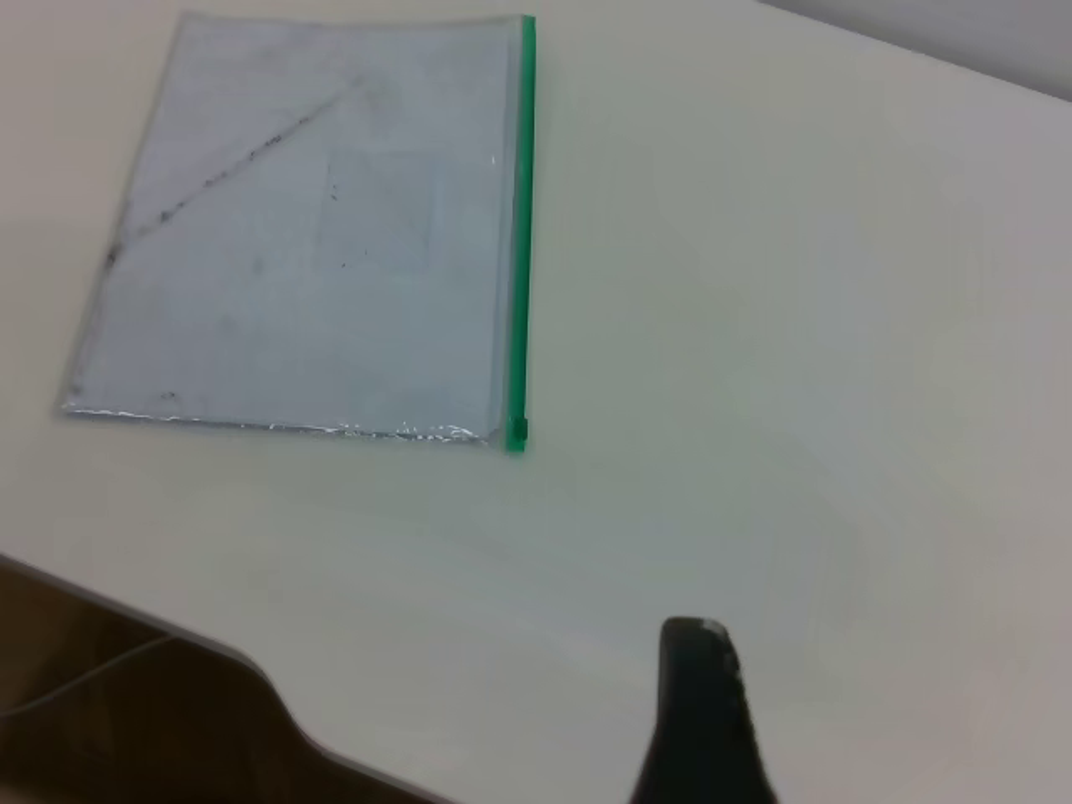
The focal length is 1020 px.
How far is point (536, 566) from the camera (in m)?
0.497
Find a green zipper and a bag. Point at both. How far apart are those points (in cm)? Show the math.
Green zipper: pixel (523, 218), depth ≈ 61.2 cm
Bag: pixel (317, 235), depth ≈ 59.2 cm
Offset across the image ≈ 12.0 cm
Depth offset = 61.2 - 59.2 = 2.0 cm
Straight-line distance = sqrt(offset across the image^2 + depth offset^2) = sqrt(12.0^2 + 2.0^2) = 12.2 cm
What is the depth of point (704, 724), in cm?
9.9
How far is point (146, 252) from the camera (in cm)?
57.4
